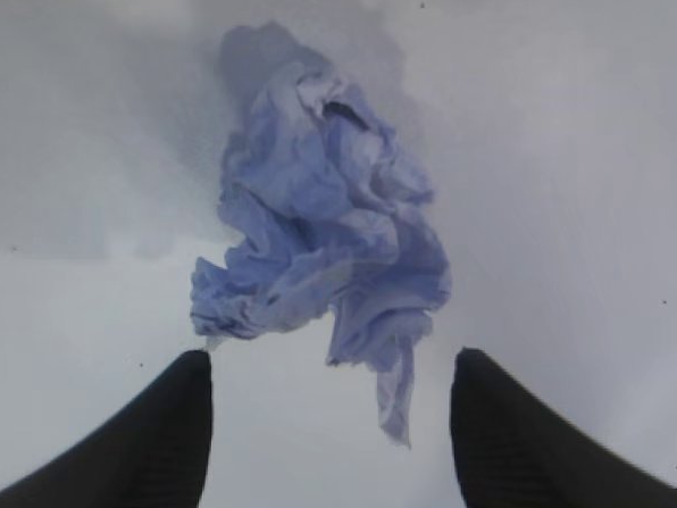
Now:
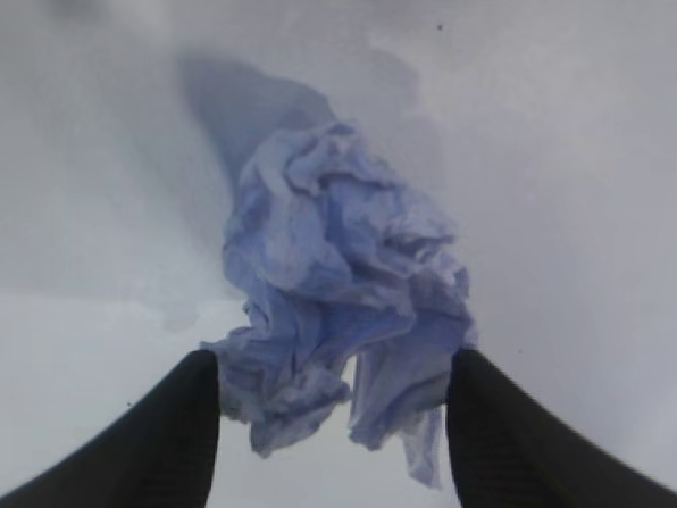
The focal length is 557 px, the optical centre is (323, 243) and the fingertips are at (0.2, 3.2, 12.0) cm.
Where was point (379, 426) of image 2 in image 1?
[353, 350]
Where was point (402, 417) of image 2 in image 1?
[377, 346]
